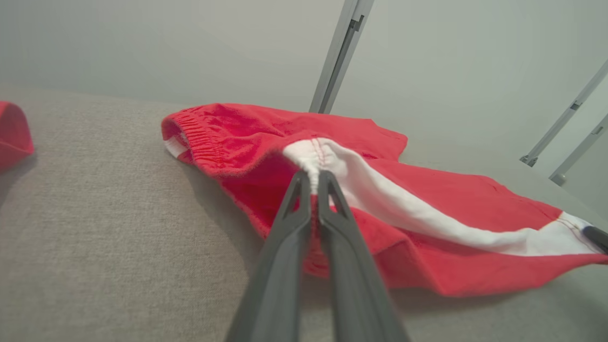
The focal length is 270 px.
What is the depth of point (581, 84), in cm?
95.7
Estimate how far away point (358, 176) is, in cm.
12.7
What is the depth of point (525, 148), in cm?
111.3
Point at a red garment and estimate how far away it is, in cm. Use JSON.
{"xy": [466, 240], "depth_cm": 16.4}
